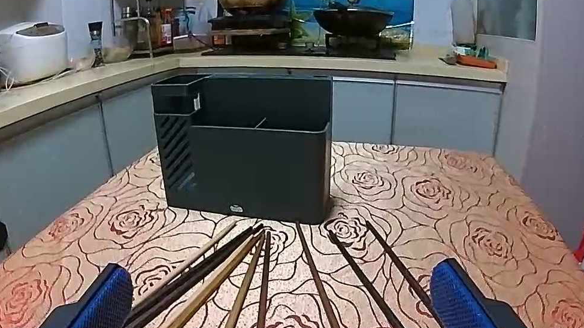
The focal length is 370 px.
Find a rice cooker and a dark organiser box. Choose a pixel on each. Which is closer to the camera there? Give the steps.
Rice cooker: pixel (30, 51), depth ≈ 95.3 cm
Dark organiser box: pixel (243, 145), depth ≈ 40.9 cm
Depths: 40.9 < 95.3
Closer: dark organiser box
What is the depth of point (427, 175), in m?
0.550
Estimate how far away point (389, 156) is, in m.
0.624
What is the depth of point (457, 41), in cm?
145.9
